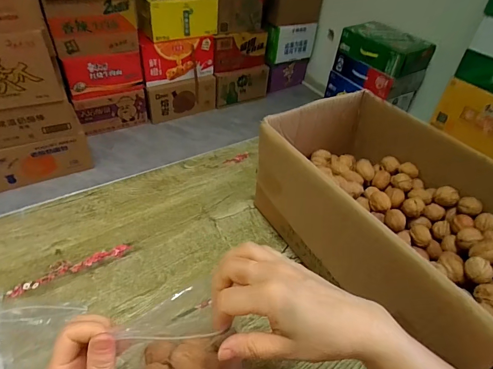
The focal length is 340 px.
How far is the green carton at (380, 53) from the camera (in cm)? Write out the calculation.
Edges: (342, 31), (427, 66)
Real size ≈ 45.7 cm
Size in the image = √((427 − 342)² + (66 − 31)²) = 92 px
Depth = focal length × real size ÷ size in the image = 340 × 45.7 ÷ 92 = 168.9 cm
